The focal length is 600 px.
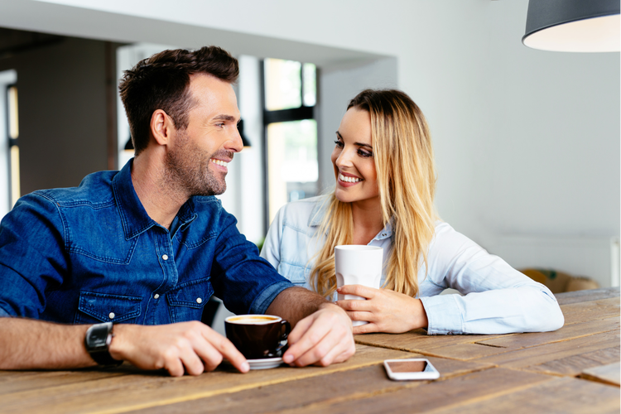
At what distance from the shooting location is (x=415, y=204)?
176 centimetres

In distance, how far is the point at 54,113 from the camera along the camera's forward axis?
5.96m

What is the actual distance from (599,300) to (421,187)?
0.63 meters

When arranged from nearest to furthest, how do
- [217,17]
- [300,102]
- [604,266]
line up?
[217,17] < [604,266] < [300,102]

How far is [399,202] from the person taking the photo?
177 centimetres

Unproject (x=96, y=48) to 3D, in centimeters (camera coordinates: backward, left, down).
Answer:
(-556, 198, -147)

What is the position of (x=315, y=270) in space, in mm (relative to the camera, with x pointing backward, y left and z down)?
(-1779, -13, 188)

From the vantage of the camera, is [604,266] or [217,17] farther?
[604,266]

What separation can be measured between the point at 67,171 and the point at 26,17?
3.50 m

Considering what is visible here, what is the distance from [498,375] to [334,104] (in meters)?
2.98

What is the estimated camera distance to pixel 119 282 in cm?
137

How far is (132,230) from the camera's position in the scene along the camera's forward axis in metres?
1.40

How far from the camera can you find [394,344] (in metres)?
1.20

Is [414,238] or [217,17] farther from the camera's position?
[217,17]

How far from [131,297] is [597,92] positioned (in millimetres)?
3110

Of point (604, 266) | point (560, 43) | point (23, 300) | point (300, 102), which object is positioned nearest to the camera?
point (23, 300)

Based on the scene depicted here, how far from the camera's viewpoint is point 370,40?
3.40 m

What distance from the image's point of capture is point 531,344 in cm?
120

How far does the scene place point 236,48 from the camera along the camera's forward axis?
10.5 ft

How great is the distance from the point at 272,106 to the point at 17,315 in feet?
15.6

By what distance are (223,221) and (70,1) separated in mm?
1368

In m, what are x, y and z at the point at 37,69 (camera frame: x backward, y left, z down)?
(-6.12, 2.78, -1.40)

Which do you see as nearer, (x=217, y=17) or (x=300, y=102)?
(x=217, y=17)
